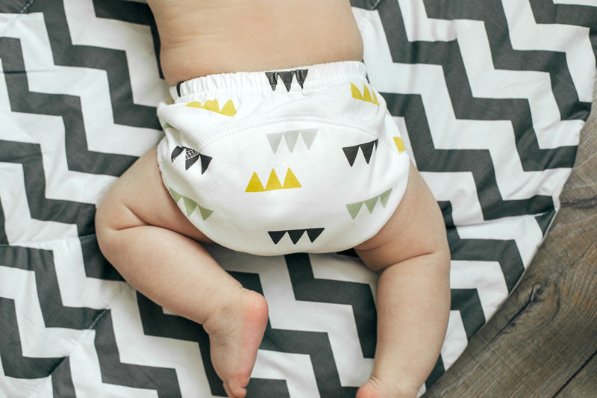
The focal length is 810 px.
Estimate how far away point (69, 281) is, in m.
0.794
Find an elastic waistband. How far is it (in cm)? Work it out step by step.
Location: (272, 81)
Edge pixels: (170, 89), (366, 70)
Size in the image = √((366 - 170)² + (89 - 70)²) = 197 px
True size ≈ 17.5 cm
Depth = focal length · true size / size in the image = 810 · 17.5 / 197 = 72.0 cm
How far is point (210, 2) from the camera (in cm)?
71.6
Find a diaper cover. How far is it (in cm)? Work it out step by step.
Location: (283, 157)
Edge pixels: (157, 148), (408, 169)
Size in the image = √((408 - 157)² + (169 - 148)²) = 252 px
True size ≈ 22.0 cm
Depth = focal length · true size / size in the image = 810 · 22.0 / 252 = 70.7 cm
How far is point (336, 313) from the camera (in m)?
0.804
